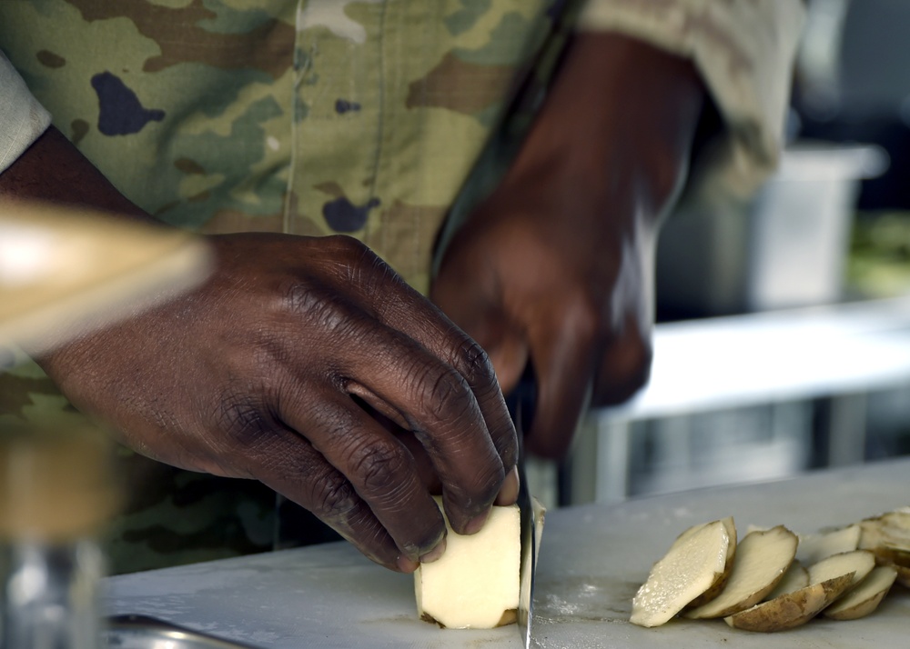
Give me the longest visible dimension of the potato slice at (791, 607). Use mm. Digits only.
48
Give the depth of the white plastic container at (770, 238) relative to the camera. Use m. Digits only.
1.346
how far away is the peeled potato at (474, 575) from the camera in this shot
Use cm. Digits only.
59.9
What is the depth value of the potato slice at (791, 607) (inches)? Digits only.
23.0
